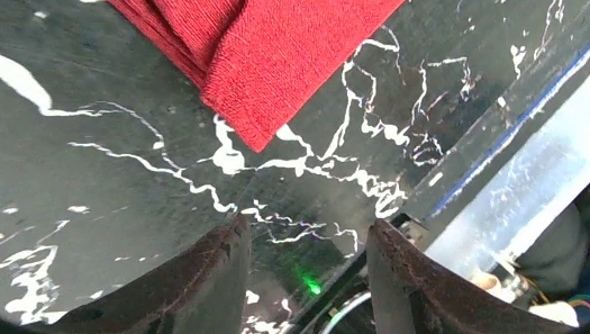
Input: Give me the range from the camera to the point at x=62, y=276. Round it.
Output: About 20 cm
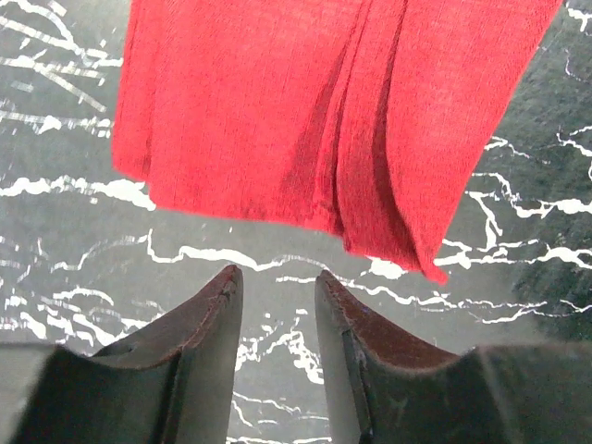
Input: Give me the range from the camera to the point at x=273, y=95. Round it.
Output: About 19 cm
